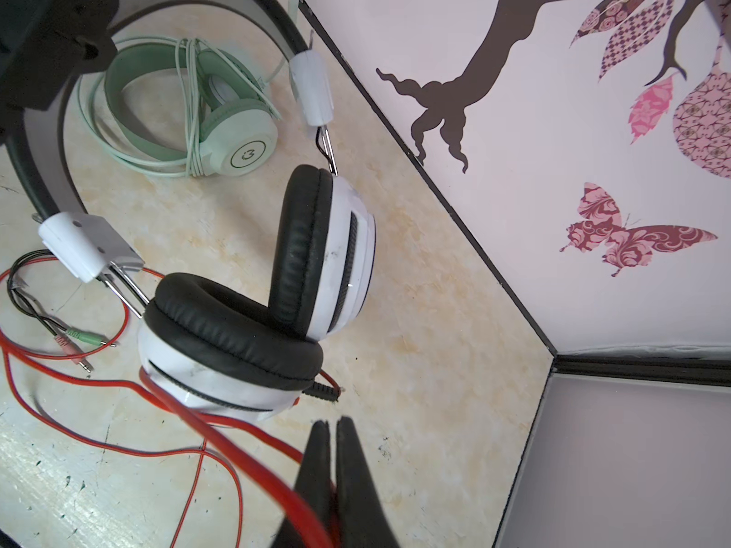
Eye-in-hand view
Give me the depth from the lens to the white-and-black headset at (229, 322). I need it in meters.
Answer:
Approximately 0.15 meters
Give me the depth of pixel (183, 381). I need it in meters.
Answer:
Approximately 0.14 meters
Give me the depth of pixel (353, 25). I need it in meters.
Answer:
Approximately 0.55 meters
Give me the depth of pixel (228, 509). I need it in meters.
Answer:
Approximately 0.35 meters
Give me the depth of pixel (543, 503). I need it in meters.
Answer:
Approximately 0.62 meters
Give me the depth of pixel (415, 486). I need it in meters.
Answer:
Approximately 0.49 meters
